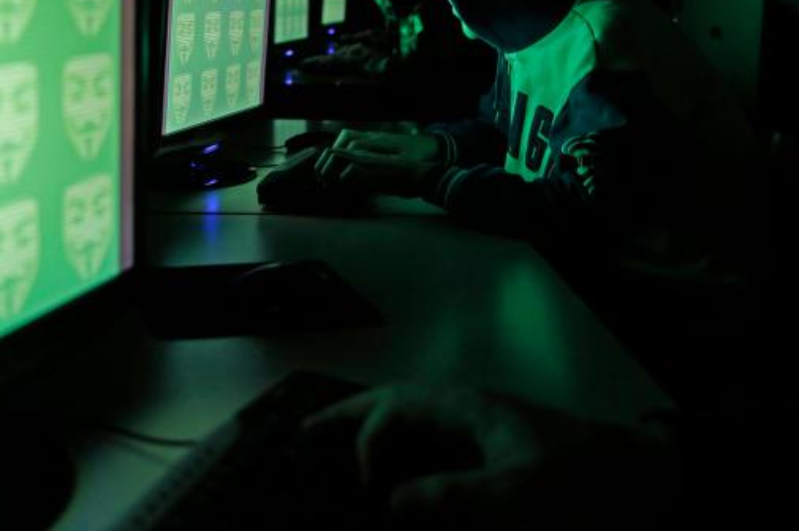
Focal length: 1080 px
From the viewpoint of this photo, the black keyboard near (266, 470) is 97 cm away.
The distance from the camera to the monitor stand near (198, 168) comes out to 193 cm.
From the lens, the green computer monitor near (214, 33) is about 187 cm away.
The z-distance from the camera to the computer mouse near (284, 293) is 133 cm.
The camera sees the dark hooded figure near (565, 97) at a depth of 180 cm.
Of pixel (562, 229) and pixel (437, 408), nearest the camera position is pixel (437, 408).
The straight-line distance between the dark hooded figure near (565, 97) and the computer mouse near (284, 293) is 71 cm.
